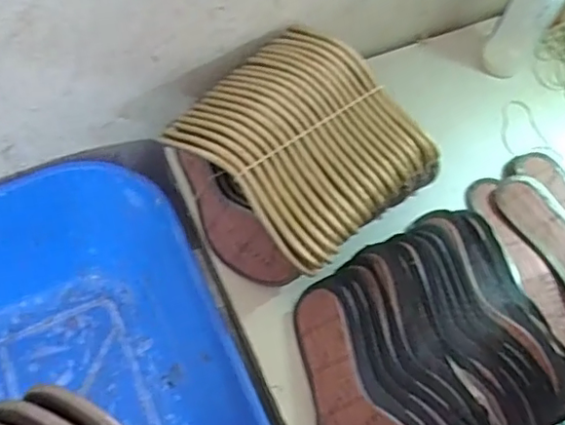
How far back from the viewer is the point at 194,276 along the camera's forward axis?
2.079 feet

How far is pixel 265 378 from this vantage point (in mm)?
584

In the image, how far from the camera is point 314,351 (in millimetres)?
578

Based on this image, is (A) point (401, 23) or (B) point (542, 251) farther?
(A) point (401, 23)

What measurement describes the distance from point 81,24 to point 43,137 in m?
0.158

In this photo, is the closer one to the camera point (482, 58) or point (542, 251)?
point (542, 251)

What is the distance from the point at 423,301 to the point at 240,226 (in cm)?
19.9

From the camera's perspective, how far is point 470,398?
51.7 cm

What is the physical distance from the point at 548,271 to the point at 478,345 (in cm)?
13.6

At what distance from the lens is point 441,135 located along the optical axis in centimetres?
76.0

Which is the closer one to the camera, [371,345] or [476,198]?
[371,345]

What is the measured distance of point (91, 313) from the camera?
77.0 cm

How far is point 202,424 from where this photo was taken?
677mm

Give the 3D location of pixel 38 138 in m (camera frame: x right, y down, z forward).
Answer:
(-0.274, -0.083, 0.651)

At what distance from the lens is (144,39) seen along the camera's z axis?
1.995 ft

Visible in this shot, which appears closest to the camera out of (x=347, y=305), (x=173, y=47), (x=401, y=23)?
(x=347, y=305)

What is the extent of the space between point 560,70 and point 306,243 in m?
0.510

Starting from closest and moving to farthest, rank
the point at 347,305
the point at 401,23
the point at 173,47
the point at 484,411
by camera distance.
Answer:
the point at 484,411
the point at 347,305
the point at 173,47
the point at 401,23

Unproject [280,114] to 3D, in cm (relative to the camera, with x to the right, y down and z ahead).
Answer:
(-0.3, -10.1, 59.5)

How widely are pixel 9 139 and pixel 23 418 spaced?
424 mm

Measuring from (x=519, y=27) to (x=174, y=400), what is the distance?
634 millimetres

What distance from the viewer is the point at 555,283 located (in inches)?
24.26

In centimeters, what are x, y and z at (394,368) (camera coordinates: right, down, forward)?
(10.4, 14.6, 54.0)
